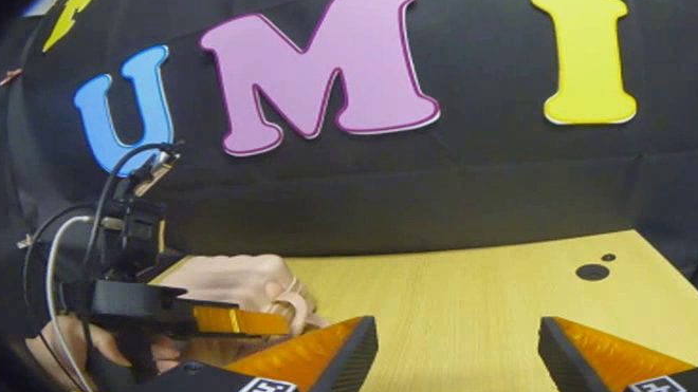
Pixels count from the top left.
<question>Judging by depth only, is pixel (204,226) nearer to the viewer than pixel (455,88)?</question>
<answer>nope</answer>
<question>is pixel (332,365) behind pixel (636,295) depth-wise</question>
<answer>nope</answer>
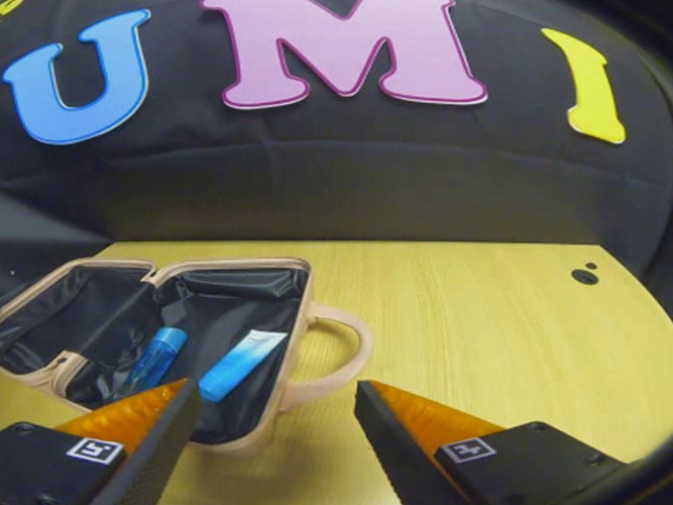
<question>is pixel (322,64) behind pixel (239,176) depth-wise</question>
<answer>nope</answer>
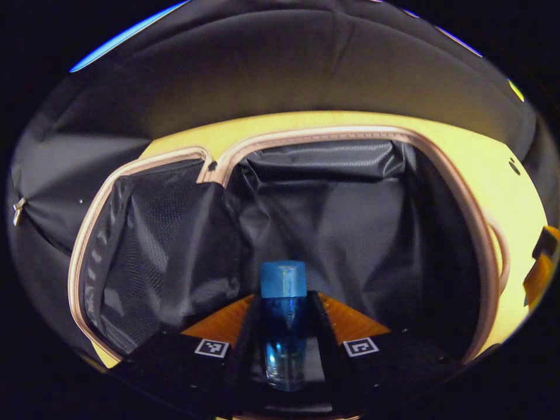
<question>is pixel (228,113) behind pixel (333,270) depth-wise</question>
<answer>yep</answer>
